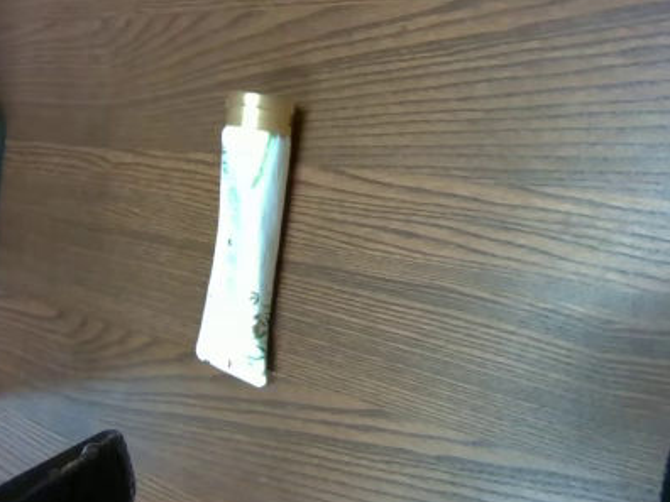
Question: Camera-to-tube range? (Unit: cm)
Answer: That's 40.8 cm.

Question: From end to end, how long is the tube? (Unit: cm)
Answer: 20.9 cm end to end.

